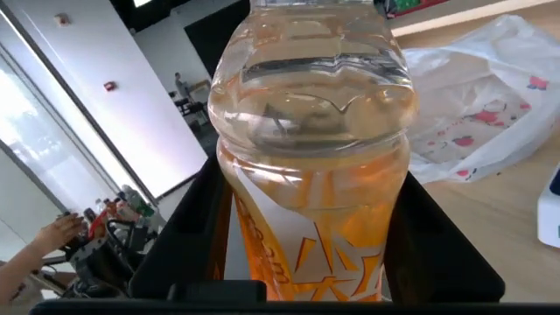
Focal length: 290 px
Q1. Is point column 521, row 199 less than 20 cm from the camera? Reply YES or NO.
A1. NO

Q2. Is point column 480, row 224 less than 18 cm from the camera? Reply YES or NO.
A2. NO

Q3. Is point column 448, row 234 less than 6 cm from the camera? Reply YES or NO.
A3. NO

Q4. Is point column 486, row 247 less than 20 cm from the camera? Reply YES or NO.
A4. NO

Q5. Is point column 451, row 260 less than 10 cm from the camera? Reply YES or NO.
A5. YES

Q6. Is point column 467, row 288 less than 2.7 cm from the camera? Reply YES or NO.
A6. NO

